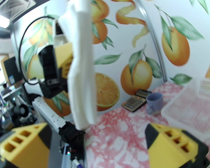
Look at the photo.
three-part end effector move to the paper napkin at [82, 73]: 2 centimetres to the left, 4 centimetres up and 4 centimetres forward
